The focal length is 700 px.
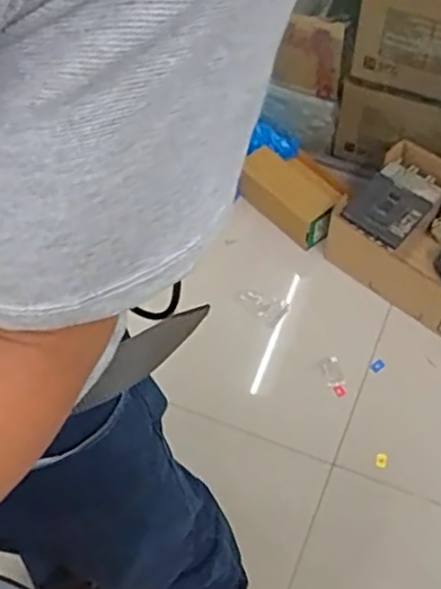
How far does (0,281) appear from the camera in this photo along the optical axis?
9.73 inches

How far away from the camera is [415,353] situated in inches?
54.23

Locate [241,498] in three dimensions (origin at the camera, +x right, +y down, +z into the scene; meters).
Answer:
(0.039, 0.364, 1.228)

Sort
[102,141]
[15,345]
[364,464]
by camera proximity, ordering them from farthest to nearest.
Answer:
[364,464] > [15,345] > [102,141]

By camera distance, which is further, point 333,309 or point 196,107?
point 333,309

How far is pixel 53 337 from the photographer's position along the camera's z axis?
29.7 cm

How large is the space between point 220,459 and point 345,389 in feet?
0.931

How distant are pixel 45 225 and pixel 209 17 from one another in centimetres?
8.0

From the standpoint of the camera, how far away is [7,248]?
23.4 centimetres

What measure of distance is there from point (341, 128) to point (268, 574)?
966mm

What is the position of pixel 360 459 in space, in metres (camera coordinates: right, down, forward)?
(0.269, 0.317, 1.302)

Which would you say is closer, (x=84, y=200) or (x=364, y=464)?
(x=84, y=200)

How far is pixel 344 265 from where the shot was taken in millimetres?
1472

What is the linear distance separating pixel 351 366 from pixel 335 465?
0.212m

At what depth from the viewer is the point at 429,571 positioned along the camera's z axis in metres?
1.330

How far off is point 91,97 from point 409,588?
4.605 ft

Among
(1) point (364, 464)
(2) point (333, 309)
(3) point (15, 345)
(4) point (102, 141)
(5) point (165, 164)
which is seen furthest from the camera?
(2) point (333, 309)

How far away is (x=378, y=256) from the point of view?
55.63 inches

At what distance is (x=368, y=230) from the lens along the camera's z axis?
55.67 inches

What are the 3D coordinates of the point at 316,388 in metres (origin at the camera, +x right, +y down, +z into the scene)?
(0.198, 0.194, 1.410)

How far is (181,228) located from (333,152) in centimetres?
139.5

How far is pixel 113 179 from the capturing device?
0.227 m
